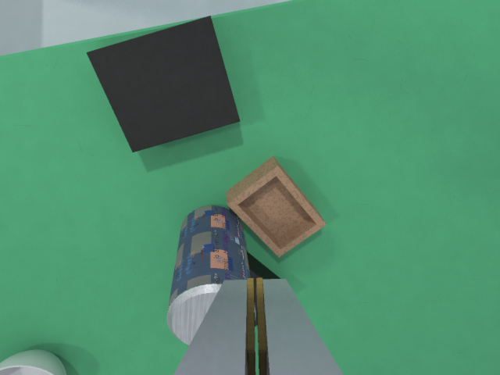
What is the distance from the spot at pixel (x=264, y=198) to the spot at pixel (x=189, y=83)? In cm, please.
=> 13.5
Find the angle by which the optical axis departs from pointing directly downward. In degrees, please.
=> 27
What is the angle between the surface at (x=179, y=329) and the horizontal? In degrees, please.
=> 0
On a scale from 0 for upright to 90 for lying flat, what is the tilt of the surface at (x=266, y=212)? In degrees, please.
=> 90
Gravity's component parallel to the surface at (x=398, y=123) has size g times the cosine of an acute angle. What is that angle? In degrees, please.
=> 90
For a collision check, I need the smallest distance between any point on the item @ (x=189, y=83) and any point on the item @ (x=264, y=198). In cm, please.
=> 5.4
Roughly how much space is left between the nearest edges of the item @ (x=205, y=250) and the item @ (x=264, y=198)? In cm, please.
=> 0.8
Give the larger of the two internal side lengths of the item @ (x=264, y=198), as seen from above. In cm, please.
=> 7.1
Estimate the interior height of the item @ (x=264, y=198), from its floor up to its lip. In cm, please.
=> 1.9
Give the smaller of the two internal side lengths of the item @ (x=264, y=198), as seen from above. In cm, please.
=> 4.6
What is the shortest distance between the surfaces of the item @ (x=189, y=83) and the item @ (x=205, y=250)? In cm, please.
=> 8.0
